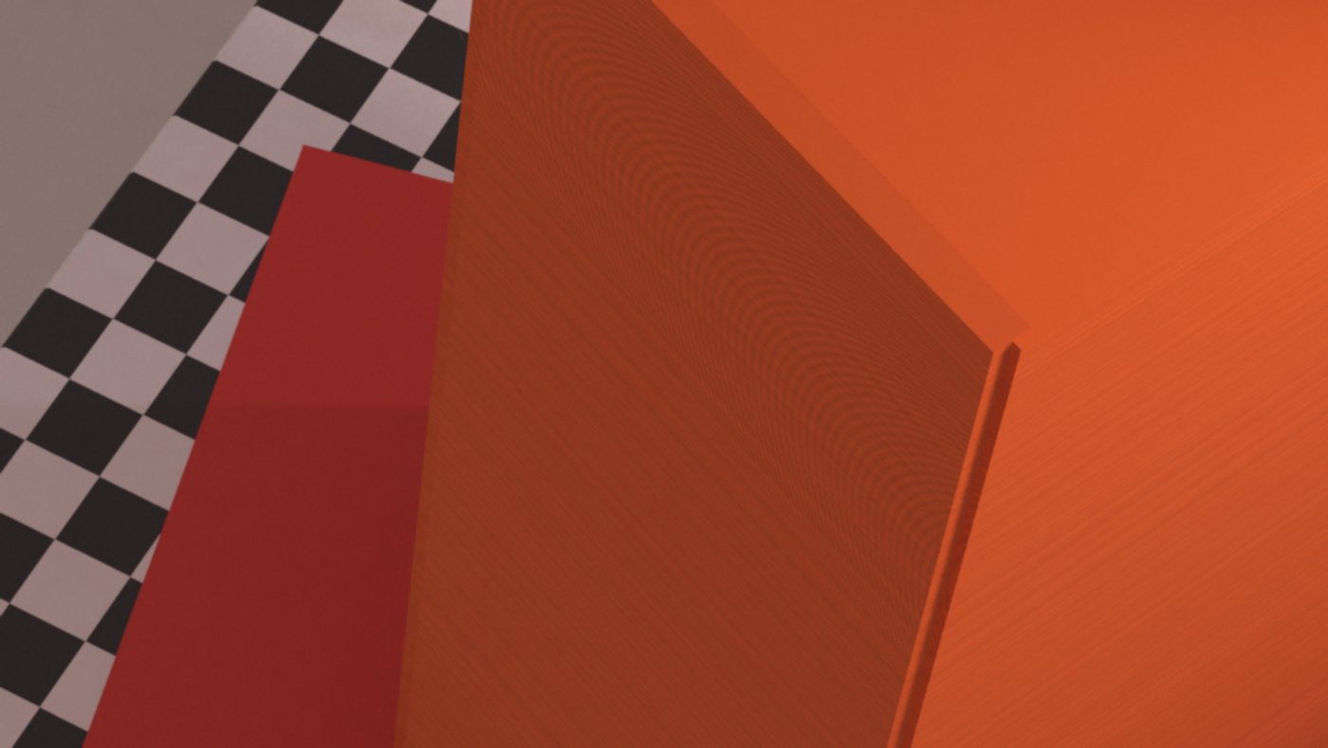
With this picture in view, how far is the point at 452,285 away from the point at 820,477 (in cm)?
20.5

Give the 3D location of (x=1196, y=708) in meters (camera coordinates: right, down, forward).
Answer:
(0.178, 0.112, 1.648)

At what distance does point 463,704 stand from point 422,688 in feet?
0.094

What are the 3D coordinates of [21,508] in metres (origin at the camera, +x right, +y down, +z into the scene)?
(-0.249, 0.052, 1.908)

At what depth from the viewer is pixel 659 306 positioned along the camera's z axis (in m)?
1.450

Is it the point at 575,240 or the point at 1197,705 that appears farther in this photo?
the point at 1197,705

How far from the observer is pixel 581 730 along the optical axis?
1659 millimetres

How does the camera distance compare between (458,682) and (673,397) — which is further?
(458,682)

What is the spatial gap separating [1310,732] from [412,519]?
374 millimetres

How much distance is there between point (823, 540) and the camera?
1.440 meters

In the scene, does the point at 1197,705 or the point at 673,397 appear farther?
the point at 1197,705

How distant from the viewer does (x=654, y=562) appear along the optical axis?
60.76 inches

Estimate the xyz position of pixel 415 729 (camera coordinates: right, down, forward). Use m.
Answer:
(-0.090, 0.129, 1.783)

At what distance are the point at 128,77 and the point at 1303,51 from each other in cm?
163.3

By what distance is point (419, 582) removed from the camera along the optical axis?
5.680ft

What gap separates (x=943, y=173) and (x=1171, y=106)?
0.230ft

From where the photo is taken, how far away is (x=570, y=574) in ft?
5.253

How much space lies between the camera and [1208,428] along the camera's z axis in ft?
4.762

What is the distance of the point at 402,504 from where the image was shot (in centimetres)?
192.6

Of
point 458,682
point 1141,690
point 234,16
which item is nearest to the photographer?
point 1141,690

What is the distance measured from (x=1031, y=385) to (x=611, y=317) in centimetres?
19.1

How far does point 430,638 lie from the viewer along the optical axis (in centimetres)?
172.8

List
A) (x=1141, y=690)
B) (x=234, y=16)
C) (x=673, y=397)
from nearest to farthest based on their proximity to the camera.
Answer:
(x=673, y=397), (x=1141, y=690), (x=234, y=16)
